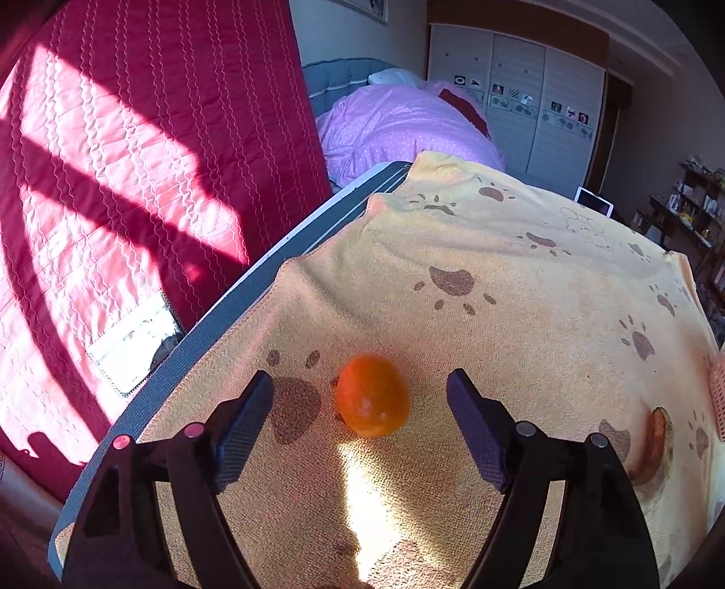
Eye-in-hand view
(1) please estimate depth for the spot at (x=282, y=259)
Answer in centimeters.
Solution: 26 centimeters.
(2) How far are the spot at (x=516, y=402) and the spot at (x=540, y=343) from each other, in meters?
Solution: 0.06 meters.
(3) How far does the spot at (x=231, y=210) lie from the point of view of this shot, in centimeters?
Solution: 70 centimeters.
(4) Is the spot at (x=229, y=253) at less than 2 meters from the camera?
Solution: Yes.
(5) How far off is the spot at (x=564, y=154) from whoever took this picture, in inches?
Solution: 98 inches.
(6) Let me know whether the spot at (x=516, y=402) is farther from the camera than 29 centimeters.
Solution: No.
